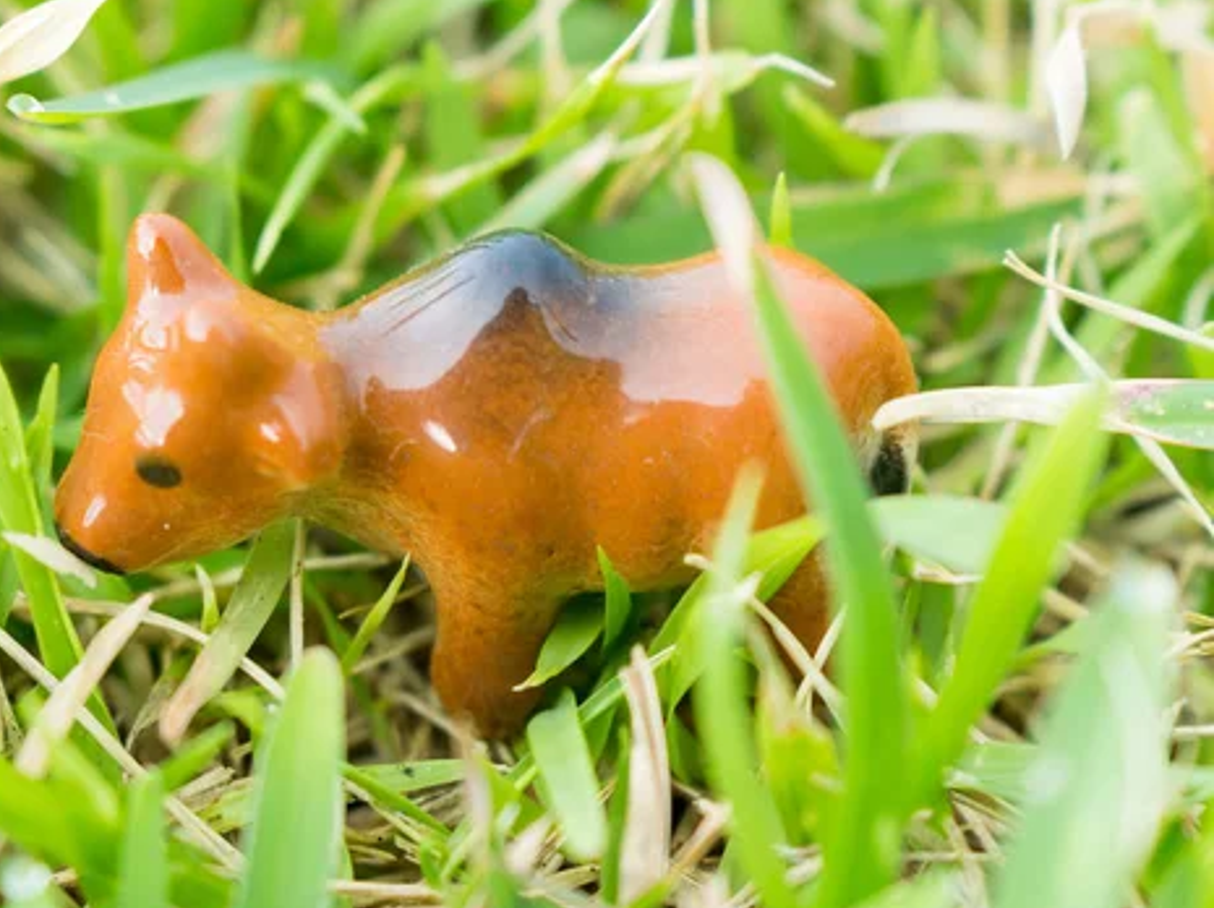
Q: distance between the curved grass blade seen at (x=841, y=557) and the glossy ceramic figurine seen at (x=466, y=429) (inches)?
0.9 inches
Compute the depth of the curved grass blade seen at (x=841, y=557) in camera coordinates. Report lengths in inches.
4.8 inches
How far does the camera sit from the glossy ceramic figurine seen at (x=466, y=429) (inches)?
5.3 inches
The length of the glossy ceramic figurine seen at (x=466, y=429) is what (inches)?
1.6 inches
